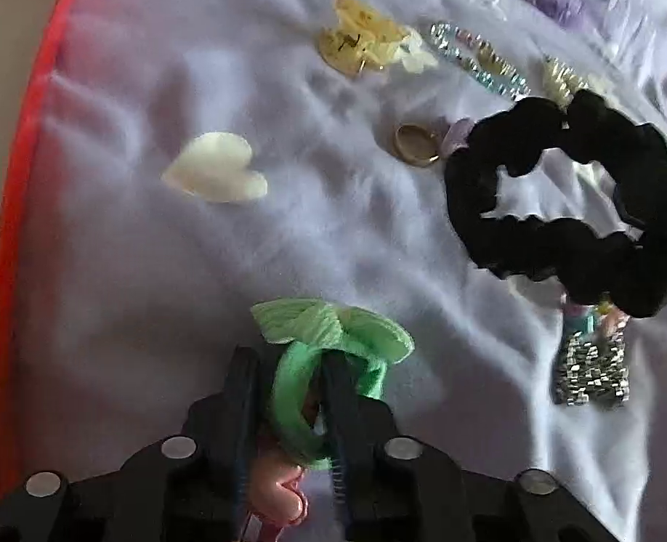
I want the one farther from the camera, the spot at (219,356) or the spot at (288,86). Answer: spot at (288,86)
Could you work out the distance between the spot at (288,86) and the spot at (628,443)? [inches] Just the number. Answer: 8.6
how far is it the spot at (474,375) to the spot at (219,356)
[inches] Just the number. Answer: 3.2
